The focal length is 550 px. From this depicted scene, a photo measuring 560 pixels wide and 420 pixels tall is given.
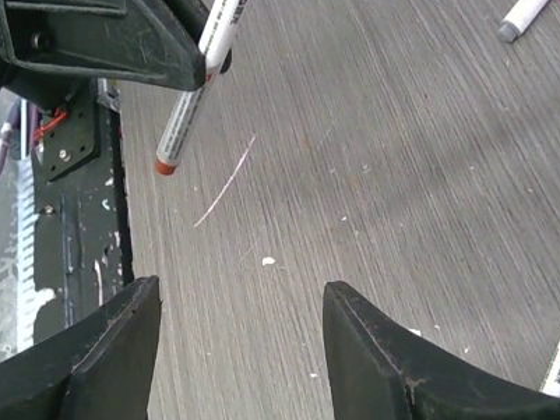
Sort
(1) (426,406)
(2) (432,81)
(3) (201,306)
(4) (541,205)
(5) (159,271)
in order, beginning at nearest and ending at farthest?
(1) (426,406) → (4) (541,205) → (2) (432,81) → (3) (201,306) → (5) (159,271)

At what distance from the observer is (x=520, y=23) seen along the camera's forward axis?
0.314m

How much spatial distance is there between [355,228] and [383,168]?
40 millimetres

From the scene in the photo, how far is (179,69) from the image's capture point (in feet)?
0.621

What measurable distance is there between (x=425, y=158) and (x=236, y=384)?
178mm

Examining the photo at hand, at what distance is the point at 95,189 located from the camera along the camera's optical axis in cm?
47.4

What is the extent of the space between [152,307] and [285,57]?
30.9 cm

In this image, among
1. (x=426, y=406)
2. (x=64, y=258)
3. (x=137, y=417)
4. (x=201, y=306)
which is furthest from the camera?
(x=64, y=258)

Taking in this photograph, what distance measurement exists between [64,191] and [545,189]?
1.285ft

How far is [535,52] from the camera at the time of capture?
0.313m

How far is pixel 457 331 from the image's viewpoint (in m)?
0.283

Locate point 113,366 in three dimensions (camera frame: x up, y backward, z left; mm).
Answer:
(-28, -96, 30)

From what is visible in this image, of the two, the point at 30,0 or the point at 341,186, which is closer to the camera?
the point at 30,0

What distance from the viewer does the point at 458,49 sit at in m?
0.337

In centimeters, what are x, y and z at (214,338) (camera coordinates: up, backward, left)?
(-8.5, -35.9, 4.3)

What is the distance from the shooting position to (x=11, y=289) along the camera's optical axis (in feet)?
1.597

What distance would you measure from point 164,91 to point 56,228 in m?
0.156

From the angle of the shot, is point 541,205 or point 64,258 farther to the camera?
point 64,258

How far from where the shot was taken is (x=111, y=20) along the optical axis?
0.194m

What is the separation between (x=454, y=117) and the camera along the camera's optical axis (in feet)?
1.062

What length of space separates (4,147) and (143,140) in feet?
0.667

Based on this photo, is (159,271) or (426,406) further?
(159,271)

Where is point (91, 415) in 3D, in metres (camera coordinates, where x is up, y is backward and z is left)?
(-0.032, -0.083, 0.029)
